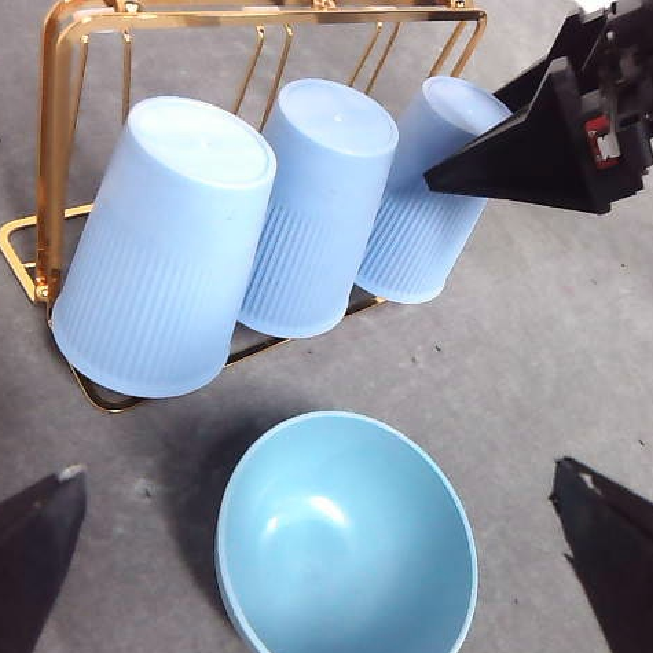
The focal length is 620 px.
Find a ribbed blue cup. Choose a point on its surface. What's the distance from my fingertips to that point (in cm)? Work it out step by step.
Where the fingertips would meet: pixel (326, 480), depth ≈ 12.3 cm
Ribbed blue cup: pixel (143, 319), depth ≈ 25.3 cm
Forward = object depth - fingertip depth = 25.3 - 12.3 = 13.0 cm
Right of the fingertips ≈ -7.3 cm
Down from the fingertips ≈ -3.4 cm
Straight-line distance = √(forward² + right² + down²) = √(13.0² + (-7.3)² + (-3.4)²) = 15.3 cm
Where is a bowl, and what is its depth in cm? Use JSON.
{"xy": [345, 550], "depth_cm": 31.0}
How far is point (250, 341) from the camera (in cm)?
37.1
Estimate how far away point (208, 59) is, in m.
0.506
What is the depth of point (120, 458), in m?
0.308
